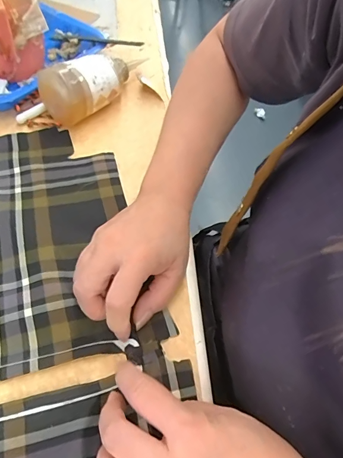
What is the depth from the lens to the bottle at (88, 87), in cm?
43.0
